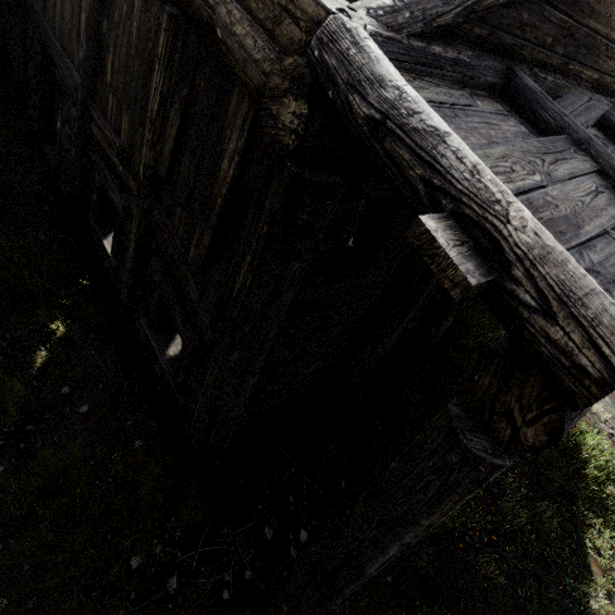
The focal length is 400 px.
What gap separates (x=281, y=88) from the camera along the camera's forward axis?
8.58 feet

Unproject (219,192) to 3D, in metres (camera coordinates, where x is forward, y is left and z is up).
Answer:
(3.59, 0.81, 1.07)

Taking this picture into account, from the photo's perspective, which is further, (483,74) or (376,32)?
(483,74)

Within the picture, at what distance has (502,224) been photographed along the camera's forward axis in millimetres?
1887

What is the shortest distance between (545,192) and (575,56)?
299cm

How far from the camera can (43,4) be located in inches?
273

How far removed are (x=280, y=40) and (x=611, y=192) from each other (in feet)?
9.32

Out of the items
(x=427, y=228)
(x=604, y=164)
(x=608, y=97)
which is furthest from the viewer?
(x=608, y=97)

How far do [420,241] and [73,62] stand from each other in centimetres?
732

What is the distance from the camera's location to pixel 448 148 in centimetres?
202

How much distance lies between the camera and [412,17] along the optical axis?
2.55 m

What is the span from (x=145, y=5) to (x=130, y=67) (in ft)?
2.58

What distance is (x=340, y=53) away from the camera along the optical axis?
2.25 metres

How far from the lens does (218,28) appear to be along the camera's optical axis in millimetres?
3118

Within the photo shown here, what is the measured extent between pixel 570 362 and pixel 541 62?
375cm

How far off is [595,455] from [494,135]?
303 inches

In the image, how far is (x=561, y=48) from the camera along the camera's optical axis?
396 cm

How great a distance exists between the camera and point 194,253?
435 cm

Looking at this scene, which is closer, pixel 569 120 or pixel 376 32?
pixel 376 32

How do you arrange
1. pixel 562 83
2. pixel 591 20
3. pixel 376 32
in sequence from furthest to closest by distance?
pixel 562 83, pixel 591 20, pixel 376 32

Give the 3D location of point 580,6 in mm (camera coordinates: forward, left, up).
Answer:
(3540, -2532, 2803)

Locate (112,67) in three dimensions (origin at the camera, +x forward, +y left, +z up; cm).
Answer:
(509, 262, 324)

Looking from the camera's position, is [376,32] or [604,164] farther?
[604,164]
